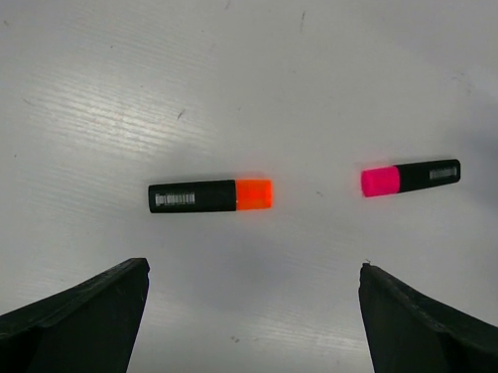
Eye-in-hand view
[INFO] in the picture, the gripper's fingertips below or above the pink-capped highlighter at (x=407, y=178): Below.
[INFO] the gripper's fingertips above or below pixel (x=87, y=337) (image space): Above.
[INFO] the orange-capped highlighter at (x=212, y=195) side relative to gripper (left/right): Left.
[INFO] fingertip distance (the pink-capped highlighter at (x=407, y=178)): 26.8 cm.
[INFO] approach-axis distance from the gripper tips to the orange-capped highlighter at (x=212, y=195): 14.8 cm.
